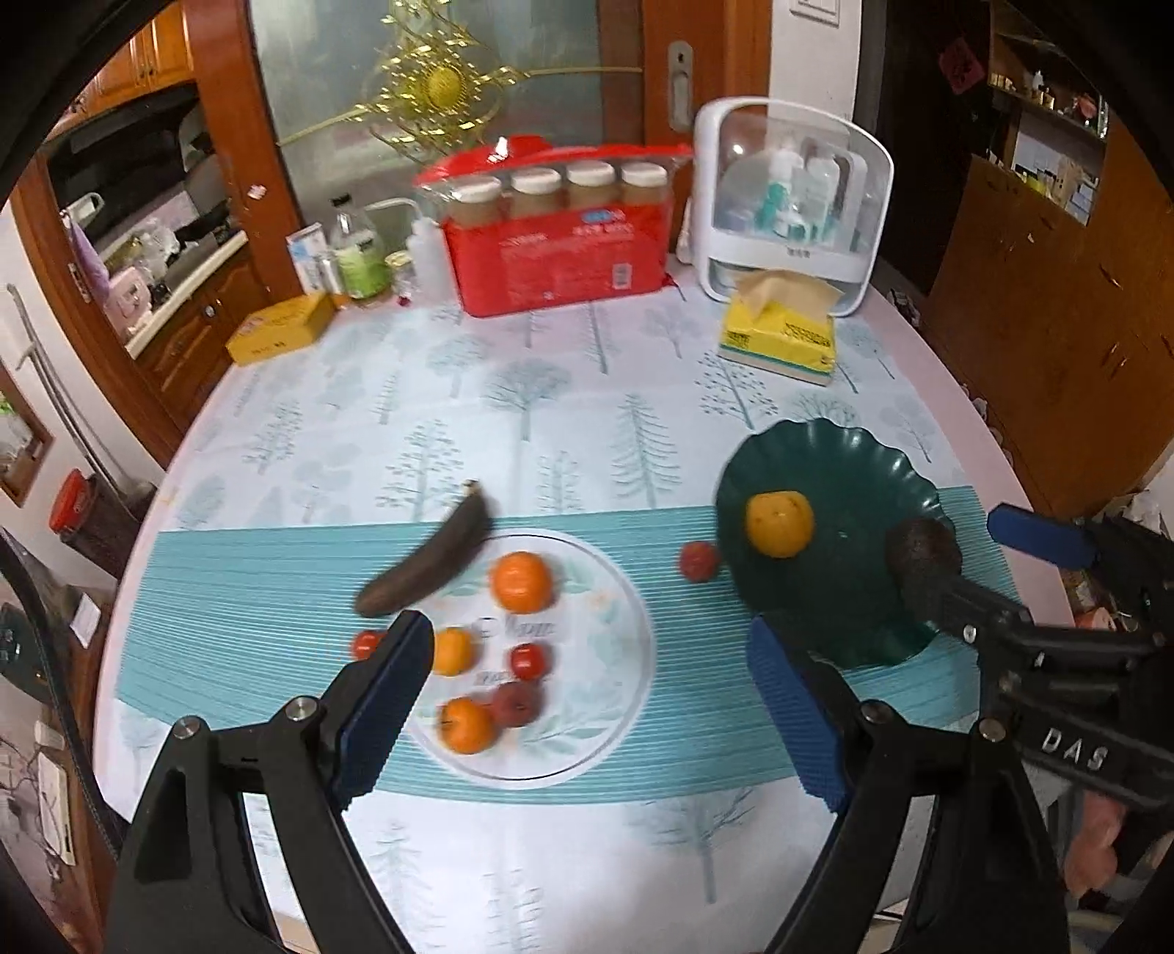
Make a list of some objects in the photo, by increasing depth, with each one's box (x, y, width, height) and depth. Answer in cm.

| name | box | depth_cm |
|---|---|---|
| orange fruit | [438, 697, 59, 58] | 25.1 |
| orange fruit | [432, 627, 43, 50] | 28.8 |
| red cherry tomato | [508, 643, 42, 37] | 28.8 |
| red cherry tomato | [351, 630, 33, 30] | 29.4 |
| orange fruit | [745, 491, 70, 67] | 30.7 |
| orange fruit | [489, 551, 64, 63] | 30.9 |
| dark green scalloped plate | [715, 418, 237, 251] | 31.4 |
| red cherry tomato | [679, 541, 42, 42] | 31.9 |
| dark brown banana | [354, 481, 138, 137] | 32.9 |
| white plastic bottle | [803, 157, 38, 87] | 41.9 |
| yellow tissue pack | [718, 271, 122, 114] | 44.0 |
| white plastic bottle | [754, 138, 49, 93] | 44.2 |
| white clear storage box | [690, 97, 204, 219] | 45.0 |
| red plastic package | [416, 136, 275, 181] | 45.1 |
| green labelled bottle | [328, 194, 63, 106] | 53.6 |
| white plastic bottle | [406, 216, 52, 91] | 54.4 |
| yellow box | [227, 292, 109, 73] | 54.7 |

